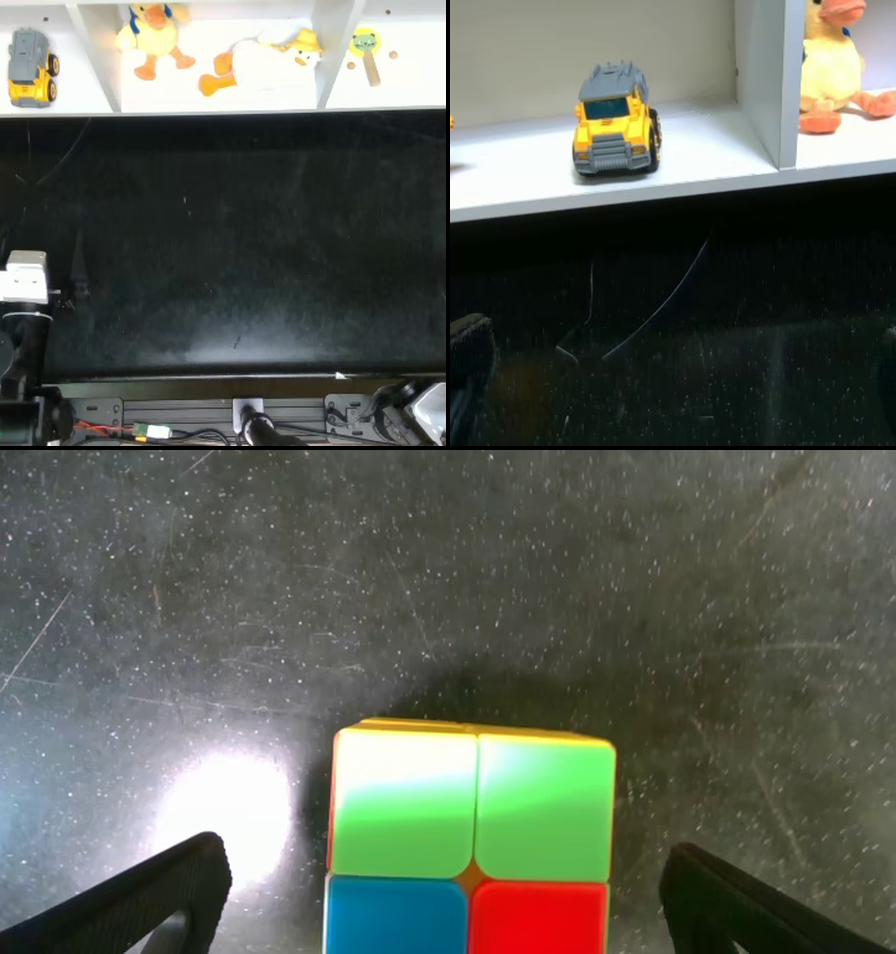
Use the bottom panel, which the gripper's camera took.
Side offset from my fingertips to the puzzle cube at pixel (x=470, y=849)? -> Should be 0.004 meters right.
